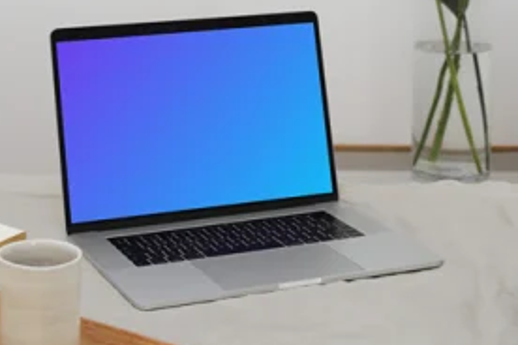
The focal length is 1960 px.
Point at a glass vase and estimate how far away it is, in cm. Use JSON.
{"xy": [451, 111], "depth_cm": 279.6}
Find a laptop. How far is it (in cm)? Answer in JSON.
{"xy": [209, 160], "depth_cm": 233.9}
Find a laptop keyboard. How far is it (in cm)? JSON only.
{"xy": [231, 239], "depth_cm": 223.1}
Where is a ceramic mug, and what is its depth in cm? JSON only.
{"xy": [40, 306], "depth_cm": 182.7}
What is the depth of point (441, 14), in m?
2.794
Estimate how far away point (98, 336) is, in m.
1.930
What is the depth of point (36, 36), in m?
3.301
